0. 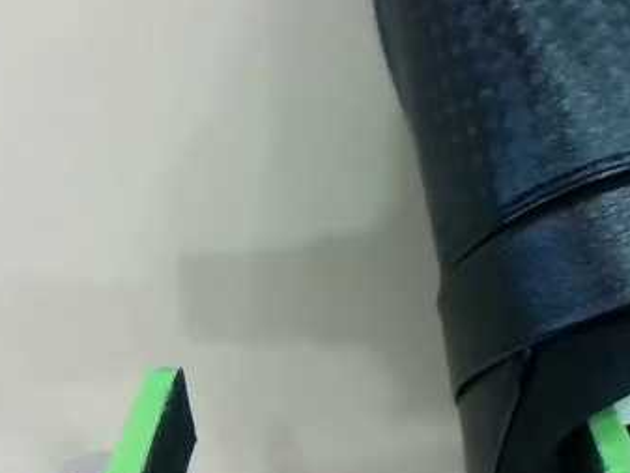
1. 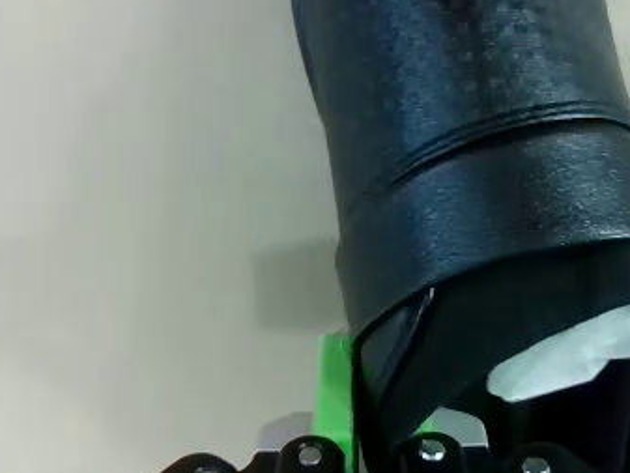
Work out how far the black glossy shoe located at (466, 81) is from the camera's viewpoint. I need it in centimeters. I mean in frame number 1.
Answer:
~11.6 centimeters
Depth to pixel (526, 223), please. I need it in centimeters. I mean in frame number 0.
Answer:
~12.0 centimeters
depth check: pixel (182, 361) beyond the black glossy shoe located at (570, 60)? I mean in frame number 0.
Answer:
Yes
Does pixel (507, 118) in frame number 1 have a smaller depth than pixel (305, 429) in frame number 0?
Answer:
Yes
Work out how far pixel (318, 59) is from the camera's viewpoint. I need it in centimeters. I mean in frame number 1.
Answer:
~14.1 centimeters
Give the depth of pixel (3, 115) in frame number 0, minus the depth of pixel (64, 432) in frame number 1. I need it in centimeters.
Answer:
-7.5 centimeters
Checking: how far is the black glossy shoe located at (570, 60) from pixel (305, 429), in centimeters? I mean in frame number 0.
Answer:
~14.7 centimeters
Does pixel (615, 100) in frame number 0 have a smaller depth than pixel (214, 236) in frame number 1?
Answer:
Yes
